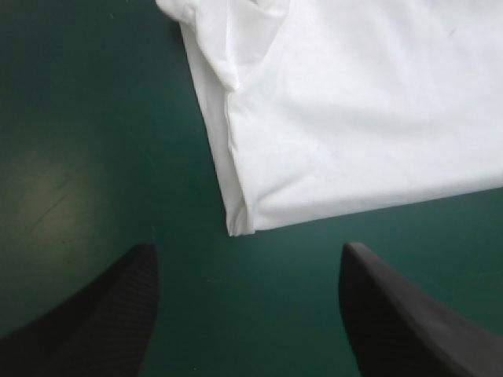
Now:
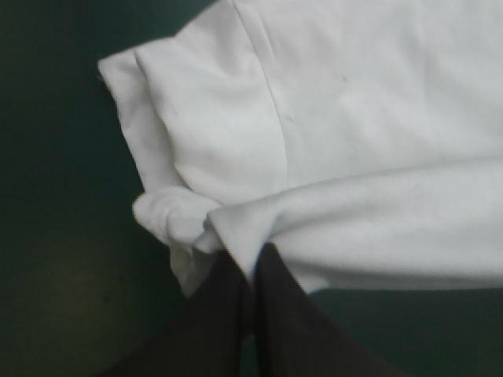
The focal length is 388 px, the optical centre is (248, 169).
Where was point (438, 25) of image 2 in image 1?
out of view
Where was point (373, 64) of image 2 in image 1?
out of view
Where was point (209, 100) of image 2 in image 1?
out of view
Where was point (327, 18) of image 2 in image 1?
out of view
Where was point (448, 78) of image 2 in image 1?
out of view
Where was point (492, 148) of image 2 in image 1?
out of view
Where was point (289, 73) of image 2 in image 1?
out of view
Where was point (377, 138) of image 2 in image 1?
out of view
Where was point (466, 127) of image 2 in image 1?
out of view
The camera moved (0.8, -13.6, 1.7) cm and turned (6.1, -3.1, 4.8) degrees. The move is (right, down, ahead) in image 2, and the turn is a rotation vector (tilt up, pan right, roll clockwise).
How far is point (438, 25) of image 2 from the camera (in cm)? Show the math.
Same point in image 1: out of view, so can't triangulate
Depth ≈ 22.5 cm
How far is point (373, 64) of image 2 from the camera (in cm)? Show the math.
Same point in image 1: out of view, so can't triangulate
Depth ≈ 22.4 cm
